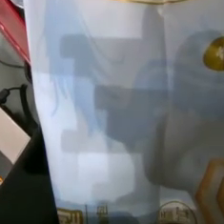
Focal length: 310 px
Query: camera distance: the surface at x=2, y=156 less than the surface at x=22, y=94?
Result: yes
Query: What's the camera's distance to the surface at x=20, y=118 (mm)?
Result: 1174
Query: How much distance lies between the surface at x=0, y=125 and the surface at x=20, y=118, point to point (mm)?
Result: 146
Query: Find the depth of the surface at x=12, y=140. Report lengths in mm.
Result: 1027
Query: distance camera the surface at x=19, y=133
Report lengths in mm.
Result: 1047
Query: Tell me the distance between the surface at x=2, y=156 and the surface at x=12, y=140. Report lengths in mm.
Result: 59
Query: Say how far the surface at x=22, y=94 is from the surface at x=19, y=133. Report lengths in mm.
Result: 199
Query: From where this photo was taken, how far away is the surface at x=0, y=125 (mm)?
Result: 1031
